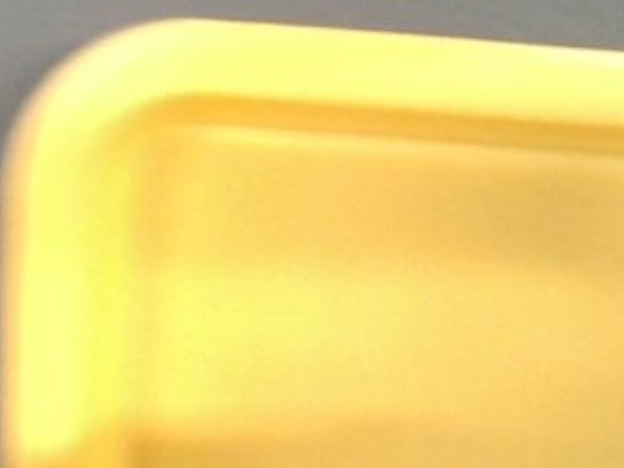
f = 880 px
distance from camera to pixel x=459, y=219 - 21 centimetres
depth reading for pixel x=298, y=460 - 22 centimetres
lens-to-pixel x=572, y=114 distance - 20 centimetres
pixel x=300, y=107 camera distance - 19 centimetres
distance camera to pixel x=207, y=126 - 19 centimetres
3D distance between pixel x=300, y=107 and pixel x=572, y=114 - 6 centimetres
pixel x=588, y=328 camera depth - 22 centimetres
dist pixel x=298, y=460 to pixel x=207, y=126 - 9 centimetres
